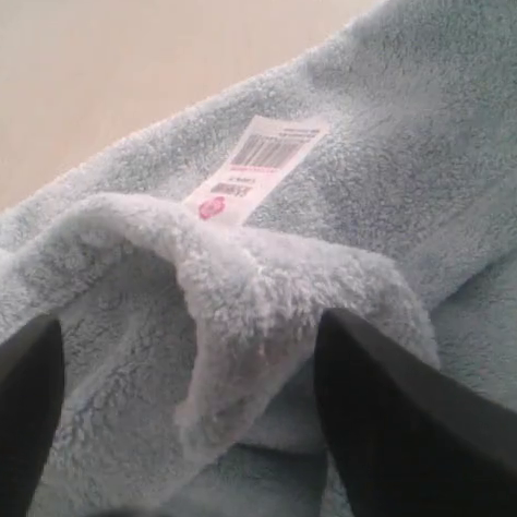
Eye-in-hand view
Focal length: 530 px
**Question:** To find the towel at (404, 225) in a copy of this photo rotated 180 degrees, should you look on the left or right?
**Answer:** Left.

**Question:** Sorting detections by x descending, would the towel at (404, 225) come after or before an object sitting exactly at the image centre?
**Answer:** Before.

